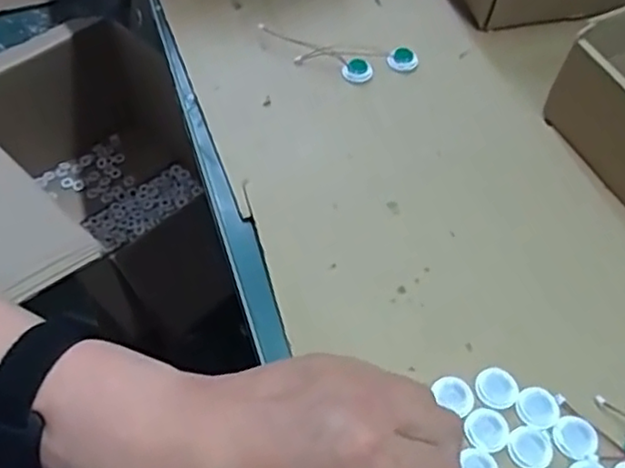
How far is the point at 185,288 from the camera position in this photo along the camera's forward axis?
929 millimetres

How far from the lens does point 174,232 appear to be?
37.43 inches

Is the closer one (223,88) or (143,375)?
(143,375)

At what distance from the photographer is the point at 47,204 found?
3.373 ft

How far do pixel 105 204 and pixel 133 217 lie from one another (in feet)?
0.206

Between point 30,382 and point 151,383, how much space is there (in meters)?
0.052

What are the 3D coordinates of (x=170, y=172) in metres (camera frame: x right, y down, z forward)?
(-0.288, -0.125, 1.361)

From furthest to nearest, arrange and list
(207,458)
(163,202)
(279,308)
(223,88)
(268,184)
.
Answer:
1. (163,202)
2. (223,88)
3. (268,184)
4. (279,308)
5. (207,458)

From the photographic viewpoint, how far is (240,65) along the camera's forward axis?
0.507 metres

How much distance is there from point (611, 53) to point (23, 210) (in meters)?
0.843

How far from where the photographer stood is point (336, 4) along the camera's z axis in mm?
570

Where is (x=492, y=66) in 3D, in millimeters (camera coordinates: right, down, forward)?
(143, -132, 529)

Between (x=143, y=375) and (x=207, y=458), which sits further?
(x=143, y=375)

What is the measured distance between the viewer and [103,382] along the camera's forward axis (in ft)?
0.999

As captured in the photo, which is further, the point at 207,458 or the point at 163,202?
the point at 163,202

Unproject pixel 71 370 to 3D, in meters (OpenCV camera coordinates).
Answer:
(-0.108, 0.061, 0.302)

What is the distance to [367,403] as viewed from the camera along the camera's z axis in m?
0.295

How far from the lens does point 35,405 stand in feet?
0.944

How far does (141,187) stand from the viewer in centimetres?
132.8

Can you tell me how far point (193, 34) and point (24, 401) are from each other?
0.335 metres

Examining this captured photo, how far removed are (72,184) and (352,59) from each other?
96.7 cm

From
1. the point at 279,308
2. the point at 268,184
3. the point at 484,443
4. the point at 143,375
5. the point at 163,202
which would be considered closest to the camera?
the point at 143,375

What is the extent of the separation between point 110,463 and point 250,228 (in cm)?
18.1
